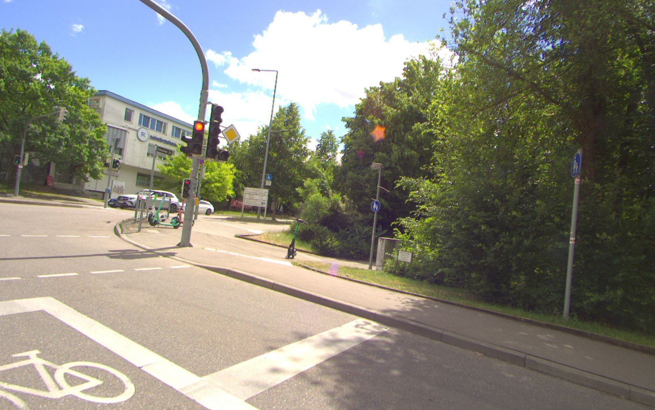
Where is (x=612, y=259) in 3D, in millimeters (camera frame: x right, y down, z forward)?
(5396, 997, 6808)

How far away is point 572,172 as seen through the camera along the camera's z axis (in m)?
6.47

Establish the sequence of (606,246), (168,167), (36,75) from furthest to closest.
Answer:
(168,167) → (36,75) → (606,246)

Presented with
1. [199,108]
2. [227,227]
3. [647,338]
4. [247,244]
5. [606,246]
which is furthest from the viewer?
[227,227]

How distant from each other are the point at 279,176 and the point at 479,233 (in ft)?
69.1

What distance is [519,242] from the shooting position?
7.31 metres

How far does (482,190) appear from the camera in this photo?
7.71 metres

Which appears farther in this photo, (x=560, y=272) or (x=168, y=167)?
(x=168, y=167)

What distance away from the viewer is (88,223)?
12.7 m

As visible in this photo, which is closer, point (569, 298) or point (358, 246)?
point (569, 298)

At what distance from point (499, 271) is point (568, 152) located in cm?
274

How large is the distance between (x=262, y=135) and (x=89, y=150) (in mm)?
16398

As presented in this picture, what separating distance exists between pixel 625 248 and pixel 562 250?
1043mm

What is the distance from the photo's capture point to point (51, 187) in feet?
135

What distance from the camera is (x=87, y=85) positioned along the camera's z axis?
108ft

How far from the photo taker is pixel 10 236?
8486 mm

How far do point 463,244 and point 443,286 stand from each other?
267 centimetres

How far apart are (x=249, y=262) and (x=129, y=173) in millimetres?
40264

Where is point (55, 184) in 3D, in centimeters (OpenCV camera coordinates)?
(-2899, -204, 4068)

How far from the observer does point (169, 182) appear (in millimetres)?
45382

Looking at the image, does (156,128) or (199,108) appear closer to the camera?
(199,108)

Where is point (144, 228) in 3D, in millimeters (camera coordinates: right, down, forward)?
(-5998, 757, 12389)

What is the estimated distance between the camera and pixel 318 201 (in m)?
20.3
